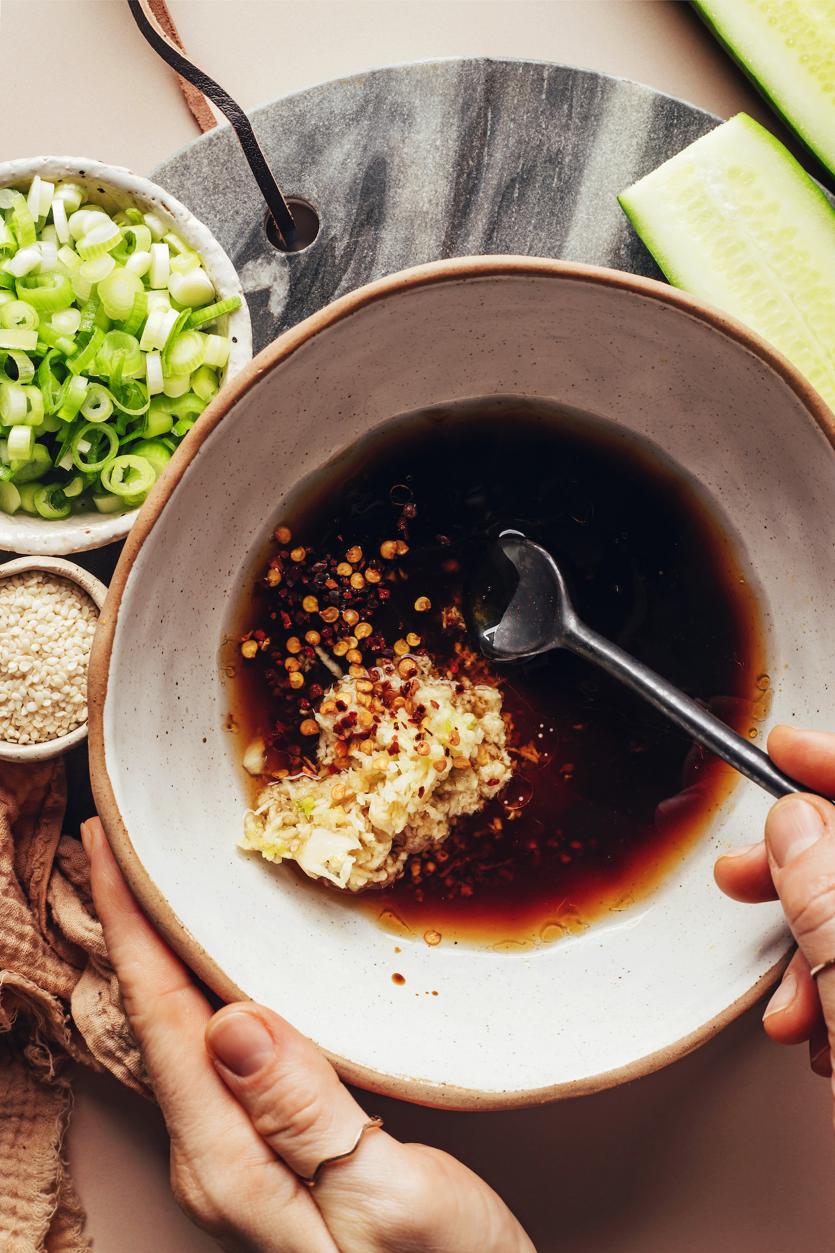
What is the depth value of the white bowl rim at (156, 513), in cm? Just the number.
22.1

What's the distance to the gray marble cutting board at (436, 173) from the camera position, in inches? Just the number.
10.3

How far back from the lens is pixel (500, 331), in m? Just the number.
0.257

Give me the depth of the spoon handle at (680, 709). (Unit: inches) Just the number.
9.7

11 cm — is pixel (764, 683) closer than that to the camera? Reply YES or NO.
NO.

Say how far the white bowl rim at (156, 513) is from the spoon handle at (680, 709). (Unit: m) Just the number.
0.149

